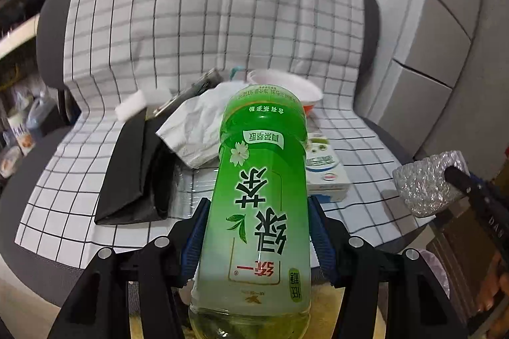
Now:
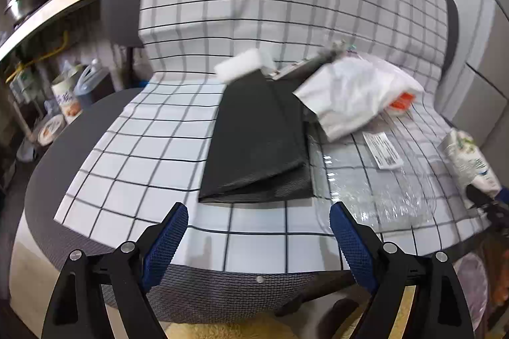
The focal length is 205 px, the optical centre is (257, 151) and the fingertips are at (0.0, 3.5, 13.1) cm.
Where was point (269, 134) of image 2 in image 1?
[129, 172]
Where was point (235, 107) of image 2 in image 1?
[119, 149]
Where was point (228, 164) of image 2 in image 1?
[106, 197]
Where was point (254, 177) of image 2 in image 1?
[116, 207]
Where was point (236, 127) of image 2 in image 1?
[117, 165]
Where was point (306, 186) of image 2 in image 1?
[154, 211]
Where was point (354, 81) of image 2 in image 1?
[216, 110]
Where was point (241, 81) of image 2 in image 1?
[130, 121]
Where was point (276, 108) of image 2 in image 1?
[139, 150]
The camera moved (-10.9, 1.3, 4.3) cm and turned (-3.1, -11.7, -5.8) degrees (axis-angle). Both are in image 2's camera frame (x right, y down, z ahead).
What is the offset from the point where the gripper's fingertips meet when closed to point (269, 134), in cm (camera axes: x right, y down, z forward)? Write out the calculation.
In image 1: (129, 172)
Lens distortion: too large to triangulate
Depth ~ 17.5 cm
Right of the camera = (x - centre x) * depth / focal length = (269 - 257) * 17.5 / 205 = 1.0 cm
Down from the camera = (y - centre y) * depth / focal length = (134 - 151) * 17.5 / 205 = -1.5 cm
From the fingertips = (right, down, depth) - fingertips = (1.0, -1.5, 17.5) - (0.0, 3.5, 13.1) = (1.0, -5.0, 4.4) cm
Would the fingertips close on that exact spot? no
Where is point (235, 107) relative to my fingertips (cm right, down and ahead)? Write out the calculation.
In image 1: (119, 149)
Lens distortion: too large to triangulate
Depth ~ 22.8 cm
Right of the camera = (x - centre x) * depth / focal length = (235 - 257) * 22.8 / 205 = -2.4 cm
Down from the camera = (y - centre y) * depth / focal length = (107 - 151) * 22.8 / 205 = -4.9 cm
From the fingertips = (right, down, depth) - fingertips = (-2.4, -4.9, 22.8) - (0.0, 3.5, 13.1) = (-2.4, -8.4, 9.7) cm
Would the fingertips close on that exact spot? no
